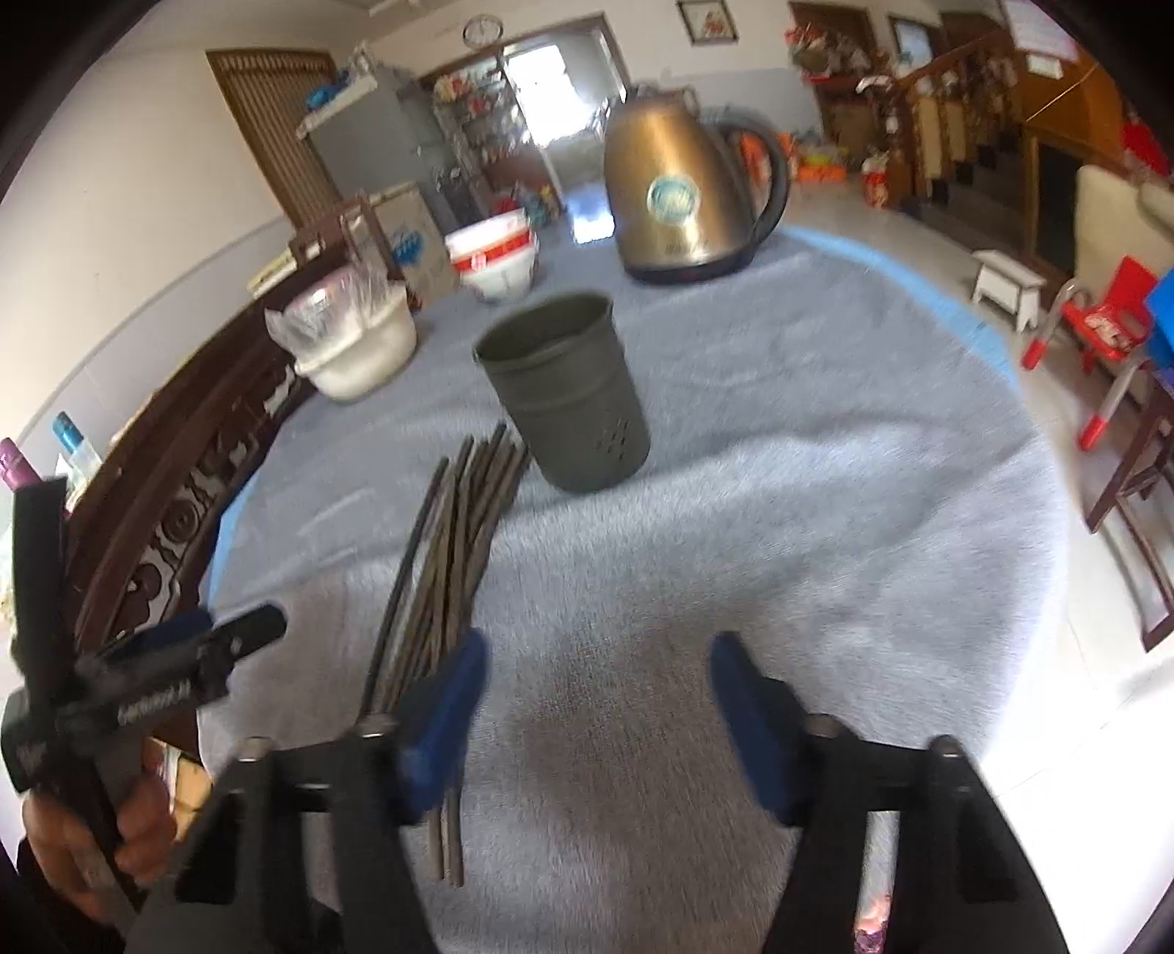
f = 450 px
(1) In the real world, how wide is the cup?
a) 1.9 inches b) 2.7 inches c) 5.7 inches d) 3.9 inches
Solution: b)
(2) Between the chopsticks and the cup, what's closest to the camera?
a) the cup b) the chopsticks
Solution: a)
